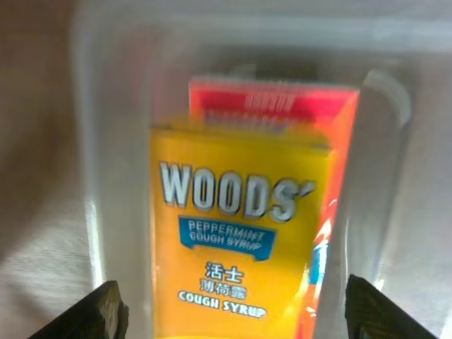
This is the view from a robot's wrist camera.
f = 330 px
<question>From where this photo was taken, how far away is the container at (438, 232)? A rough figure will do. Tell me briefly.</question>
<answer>0.18 m or so.</answer>
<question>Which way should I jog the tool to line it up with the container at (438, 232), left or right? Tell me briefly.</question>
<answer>Looks like right.</answer>
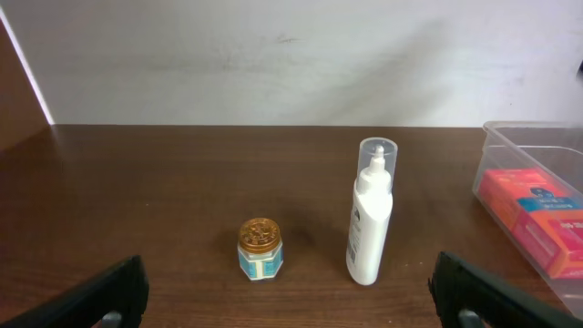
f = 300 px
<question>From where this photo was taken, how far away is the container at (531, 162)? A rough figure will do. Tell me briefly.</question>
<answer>0.30 m or so.</answer>
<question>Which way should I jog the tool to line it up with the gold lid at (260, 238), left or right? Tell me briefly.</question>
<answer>Looks like left.</answer>
